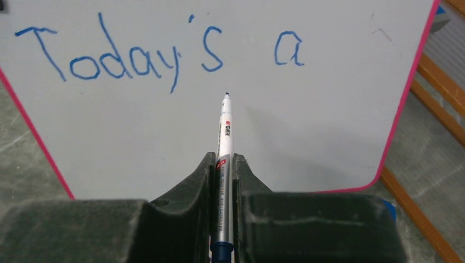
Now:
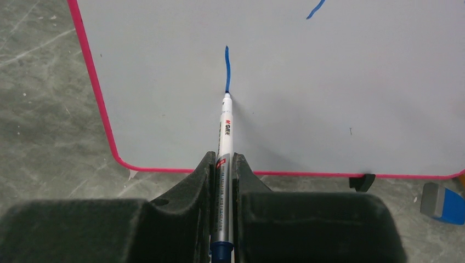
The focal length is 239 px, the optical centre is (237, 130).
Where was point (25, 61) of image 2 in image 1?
[19, 143]
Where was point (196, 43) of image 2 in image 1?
[104, 121]
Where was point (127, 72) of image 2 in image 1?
[66, 146]
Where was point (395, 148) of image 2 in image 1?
[296, 169]
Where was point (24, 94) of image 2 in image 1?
[17, 167]
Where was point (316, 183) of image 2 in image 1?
hidden
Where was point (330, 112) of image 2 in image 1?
hidden
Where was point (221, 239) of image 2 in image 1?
moved
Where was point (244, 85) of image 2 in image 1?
[148, 142]
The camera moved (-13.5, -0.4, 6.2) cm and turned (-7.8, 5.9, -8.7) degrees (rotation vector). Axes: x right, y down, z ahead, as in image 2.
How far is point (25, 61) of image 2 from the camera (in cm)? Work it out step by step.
Match in image 1: (19, 143)
Lens distortion: small
Without the rotation = (19, 143) rotated by (7.8, -5.9, 8.7) degrees = (-31, 71)
Shift in x = -31 - 25 = -56 px
Pixels from centre = -31 - 237 = -268 px
Depth = (focal length × move right - pixels from centre × move ahead) / shift = (239 × (-13.5) - (-268) × 6.2) / (-56) = (-3226.5 - (-1661.6)) / (-56) = -1564.9 / (-56) = 27.9 cm
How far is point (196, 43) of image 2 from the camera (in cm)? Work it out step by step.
Match in image 1: (104, 121)
Lens distortion: small
Without the rotation = (104, 121) rotated by (7.8, -5.9, 8.7) degrees = (72, 62)
Shift in x = 72 - 196 = -124 px
Pixels from centre = 72 - 237 = -165 px
Depth = (focal length × move right - pixels from centre × move ahead) / shift = (239 × (-13.5) - (-165) × 6.2) / (-124) = (-3226.5 - (-1023)) / (-124) = -2203.5 / (-124) = 17.8 cm
